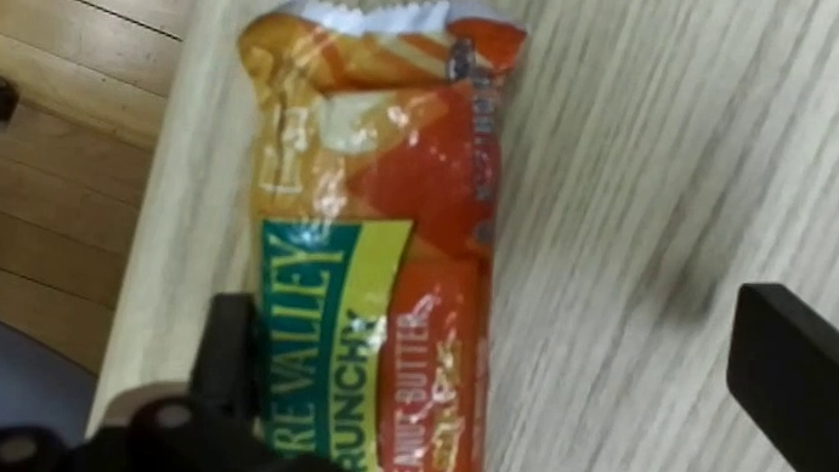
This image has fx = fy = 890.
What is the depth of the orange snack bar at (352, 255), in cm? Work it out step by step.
Real size ~ 4.1 cm
Opposite edges: (256, 246), (492, 269)
Size in pixels = sqrt((492 - 256)**2 + (269 - 246)**2) = 237 px
Depth = focal length * real size / size in pixels = 890 * 4.1 / 237 = 15.4 cm
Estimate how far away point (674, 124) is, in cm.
16.2
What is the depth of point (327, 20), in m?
0.148
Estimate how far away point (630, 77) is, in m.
0.159
